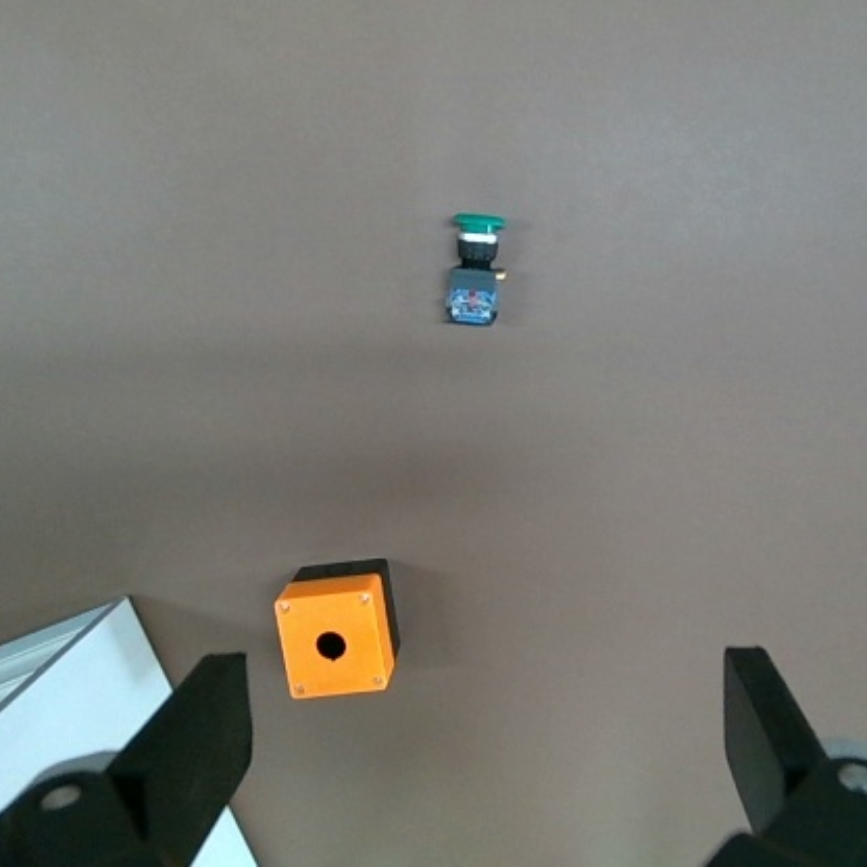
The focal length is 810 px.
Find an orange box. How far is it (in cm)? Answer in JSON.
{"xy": [334, 611], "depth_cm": 58.4}
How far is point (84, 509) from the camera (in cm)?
63.8
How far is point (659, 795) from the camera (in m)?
0.677
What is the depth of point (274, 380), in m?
0.621
